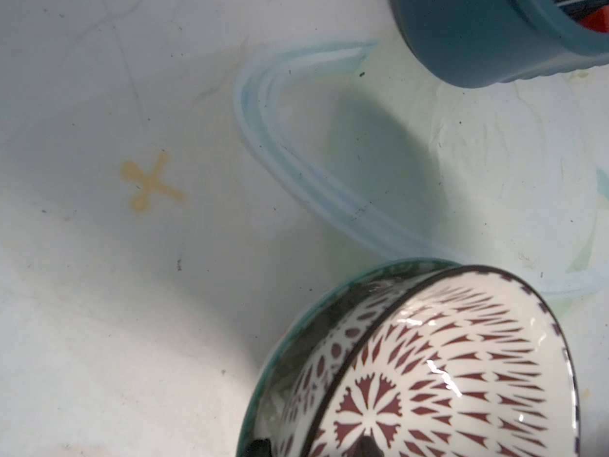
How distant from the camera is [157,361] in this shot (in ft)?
0.435

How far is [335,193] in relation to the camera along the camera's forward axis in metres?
0.158

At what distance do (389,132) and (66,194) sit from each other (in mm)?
142

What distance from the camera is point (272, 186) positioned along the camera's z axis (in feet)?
0.489

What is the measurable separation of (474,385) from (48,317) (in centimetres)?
16.7

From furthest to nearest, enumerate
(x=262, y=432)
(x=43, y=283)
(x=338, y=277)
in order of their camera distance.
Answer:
(x=338, y=277), (x=43, y=283), (x=262, y=432)

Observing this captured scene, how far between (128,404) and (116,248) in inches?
2.32

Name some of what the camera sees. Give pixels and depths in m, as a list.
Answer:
- white lattice bowl (437, 400): 0.133 m

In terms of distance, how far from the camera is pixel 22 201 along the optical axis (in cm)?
12.0

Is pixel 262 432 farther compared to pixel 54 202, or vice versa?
pixel 54 202

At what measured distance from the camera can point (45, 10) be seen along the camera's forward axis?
124 mm

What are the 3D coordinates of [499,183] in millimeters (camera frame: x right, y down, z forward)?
(113, -23, 189)

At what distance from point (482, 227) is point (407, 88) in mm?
83

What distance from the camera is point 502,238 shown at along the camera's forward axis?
190mm

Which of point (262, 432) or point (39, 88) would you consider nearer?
point (262, 432)

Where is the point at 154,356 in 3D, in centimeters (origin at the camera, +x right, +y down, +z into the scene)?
(-6.1, 4.9, 13.2)

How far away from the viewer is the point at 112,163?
0.129m

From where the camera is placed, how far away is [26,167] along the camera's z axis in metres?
0.121
